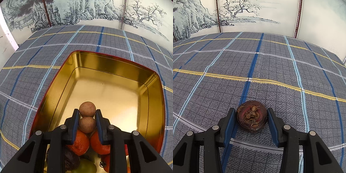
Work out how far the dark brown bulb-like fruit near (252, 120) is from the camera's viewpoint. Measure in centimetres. Around 9.6 centimetres
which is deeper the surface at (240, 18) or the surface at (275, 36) The surface at (240, 18)
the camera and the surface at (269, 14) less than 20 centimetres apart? No
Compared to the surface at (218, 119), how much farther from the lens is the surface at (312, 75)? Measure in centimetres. Around 8.4 centimetres
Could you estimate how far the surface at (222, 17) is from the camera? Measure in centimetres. Around 41.1 centimetres
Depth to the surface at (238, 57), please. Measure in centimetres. Around 21.8 centimetres
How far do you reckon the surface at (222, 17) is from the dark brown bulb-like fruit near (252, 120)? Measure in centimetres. Around 62.0 centimetres
